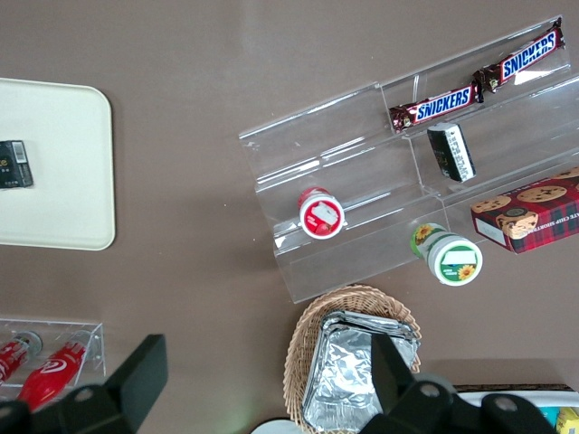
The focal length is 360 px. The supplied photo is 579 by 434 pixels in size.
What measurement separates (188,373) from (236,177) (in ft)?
1.219

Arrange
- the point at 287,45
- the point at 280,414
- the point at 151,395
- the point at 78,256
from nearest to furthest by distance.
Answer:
the point at 151,395 < the point at 287,45 < the point at 78,256 < the point at 280,414

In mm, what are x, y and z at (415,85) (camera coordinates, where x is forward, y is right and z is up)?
(540, 181, 194)

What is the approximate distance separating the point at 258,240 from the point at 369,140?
23.9cm

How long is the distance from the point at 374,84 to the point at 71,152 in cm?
47.5

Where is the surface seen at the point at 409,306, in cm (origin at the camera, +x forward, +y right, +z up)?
(62.9, 20.0, -16.1)

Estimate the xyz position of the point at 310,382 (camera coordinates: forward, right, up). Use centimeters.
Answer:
(55.9, 2.4, -26.2)

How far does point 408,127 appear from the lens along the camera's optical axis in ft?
1.726

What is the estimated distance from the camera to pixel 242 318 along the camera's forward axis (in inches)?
24.75

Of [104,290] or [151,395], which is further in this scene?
[104,290]

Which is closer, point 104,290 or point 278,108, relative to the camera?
point 278,108

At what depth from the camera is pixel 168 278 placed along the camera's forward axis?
0.610 m

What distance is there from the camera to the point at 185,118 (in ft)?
1.794

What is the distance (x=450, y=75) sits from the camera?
1.766ft

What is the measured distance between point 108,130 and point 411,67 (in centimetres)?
46.6

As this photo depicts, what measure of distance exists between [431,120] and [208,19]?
0.350 m

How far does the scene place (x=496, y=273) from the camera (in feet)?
2.022

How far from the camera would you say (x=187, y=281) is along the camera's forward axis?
0.612 m

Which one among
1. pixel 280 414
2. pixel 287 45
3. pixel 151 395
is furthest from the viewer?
pixel 280 414

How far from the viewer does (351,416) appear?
57.6 centimetres

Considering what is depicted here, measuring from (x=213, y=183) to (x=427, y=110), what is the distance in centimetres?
33.5

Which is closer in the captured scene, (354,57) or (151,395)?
(151,395)

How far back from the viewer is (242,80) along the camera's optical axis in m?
0.533
